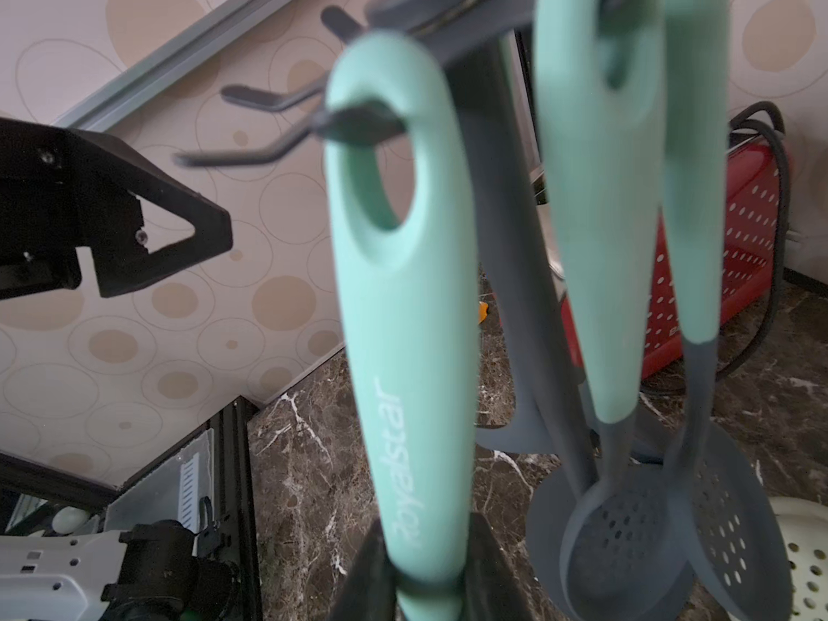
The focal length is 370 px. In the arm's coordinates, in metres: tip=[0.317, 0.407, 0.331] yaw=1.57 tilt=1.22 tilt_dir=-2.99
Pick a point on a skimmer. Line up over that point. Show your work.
Skimmer: at (405, 340)
Going straight down, the gripper lands at: (430, 534)
Error right in the picture ≈ 0.020 m (measured parallel to the ground, though from here the point appears left of the landing spot)
Error up in the picture ≈ 0.008 m
Picture right, in the arm's axes = (cos(yaw), sin(yaw)) = (cos(1.57), sin(1.57)) = (0.001, 1.000)
Picture up, in the arm's axes = (-sin(yaw), cos(yaw)) = (-1.000, 0.001)
Move = error right * picture right + error up * picture up = 0.020 * (0.001, 1.000) + 0.008 * (-1.000, 0.001) = (-0.008, 0.020) m
Goal = tip + move = (0.317, 0.407) + (-0.008, 0.020) = (0.309, 0.427) m
Distance to move = sqrt((-0.008)^2 + 0.020^2) = 0.022 m
Lined up before the move (within 0.02 m)? 0.022 >= 0.02, so no
